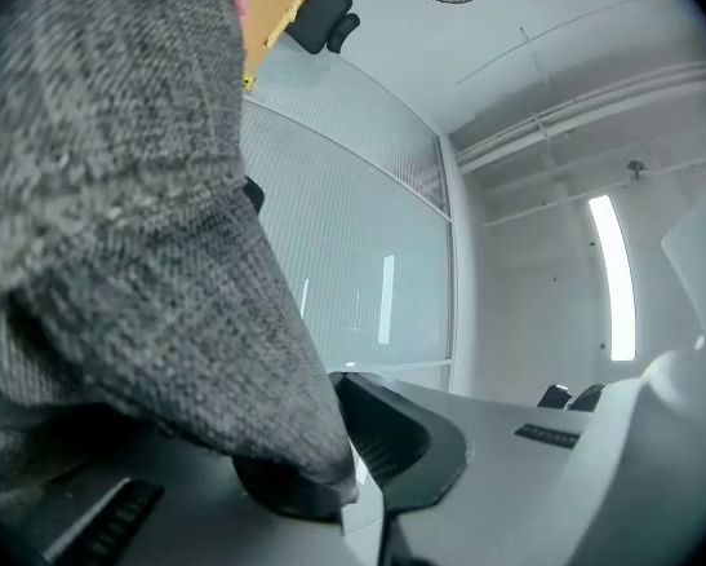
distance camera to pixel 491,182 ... 1.978m
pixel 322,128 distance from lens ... 0.825m
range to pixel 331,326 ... 0.797m
